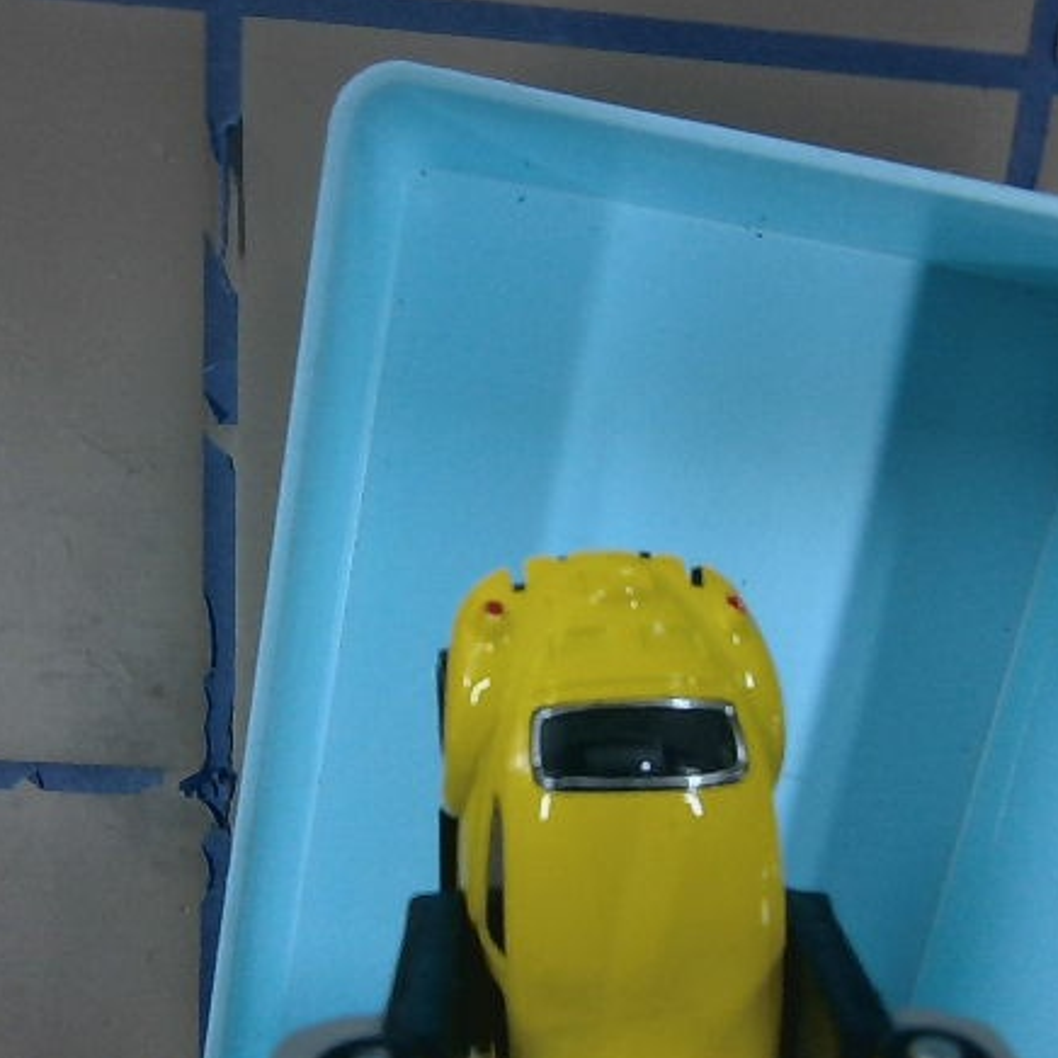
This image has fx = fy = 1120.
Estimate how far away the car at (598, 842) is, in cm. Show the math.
Physical size ≈ 4.2 cm
Endpoints: (454, 842), (780, 842)
Size in pixels = 780 - 454 = 326 px
Distance from the camera = focal length * physical size / size in pixels = 1120 * 4.2 / 326 = 14.4 cm
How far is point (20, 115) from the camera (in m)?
0.315
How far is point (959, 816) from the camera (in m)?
0.383
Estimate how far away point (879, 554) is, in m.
0.358
